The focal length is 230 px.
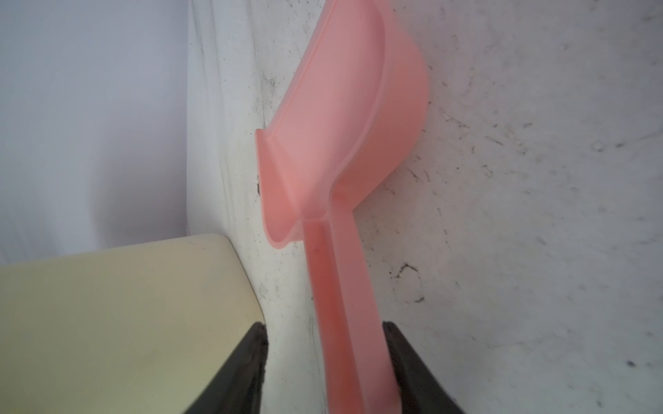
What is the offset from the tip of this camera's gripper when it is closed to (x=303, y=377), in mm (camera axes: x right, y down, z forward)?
(-21, 109, 136)

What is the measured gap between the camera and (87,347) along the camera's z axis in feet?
0.616

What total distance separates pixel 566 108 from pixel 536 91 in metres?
0.011

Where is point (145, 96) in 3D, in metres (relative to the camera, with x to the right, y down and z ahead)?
(-0.296, -0.167, 0.385)

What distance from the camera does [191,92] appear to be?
379 mm

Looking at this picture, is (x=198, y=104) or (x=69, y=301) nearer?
(x=69, y=301)

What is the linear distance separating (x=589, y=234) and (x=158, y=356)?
29.4 cm

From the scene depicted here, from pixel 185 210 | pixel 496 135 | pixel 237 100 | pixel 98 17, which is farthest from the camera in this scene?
pixel 185 210

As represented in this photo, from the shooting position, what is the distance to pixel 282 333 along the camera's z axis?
0.250 meters

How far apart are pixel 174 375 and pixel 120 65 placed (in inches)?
16.01

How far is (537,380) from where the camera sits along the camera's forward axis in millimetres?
96

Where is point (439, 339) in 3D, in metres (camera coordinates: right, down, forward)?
(0.061, 0.068, 0.125)

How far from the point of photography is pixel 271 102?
0.215 metres

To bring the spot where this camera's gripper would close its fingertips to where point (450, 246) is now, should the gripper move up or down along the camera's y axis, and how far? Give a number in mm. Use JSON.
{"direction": "up", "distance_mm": 31}

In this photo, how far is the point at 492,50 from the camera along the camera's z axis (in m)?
0.094

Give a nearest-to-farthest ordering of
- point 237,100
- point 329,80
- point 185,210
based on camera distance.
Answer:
point 329,80 → point 237,100 → point 185,210

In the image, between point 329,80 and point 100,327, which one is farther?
point 100,327

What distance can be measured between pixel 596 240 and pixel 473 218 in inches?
1.46

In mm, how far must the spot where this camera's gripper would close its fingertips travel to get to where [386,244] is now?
68

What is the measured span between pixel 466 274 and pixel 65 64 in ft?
1.690

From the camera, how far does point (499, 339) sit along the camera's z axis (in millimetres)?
104

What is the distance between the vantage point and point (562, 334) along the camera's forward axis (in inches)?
3.50

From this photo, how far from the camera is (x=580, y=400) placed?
8.7cm

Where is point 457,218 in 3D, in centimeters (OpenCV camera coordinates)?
(6.3, 0.6, 11.1)

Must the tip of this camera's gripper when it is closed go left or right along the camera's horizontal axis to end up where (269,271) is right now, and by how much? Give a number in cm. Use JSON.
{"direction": "left", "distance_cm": 6.1}

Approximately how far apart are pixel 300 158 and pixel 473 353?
0.503 ft
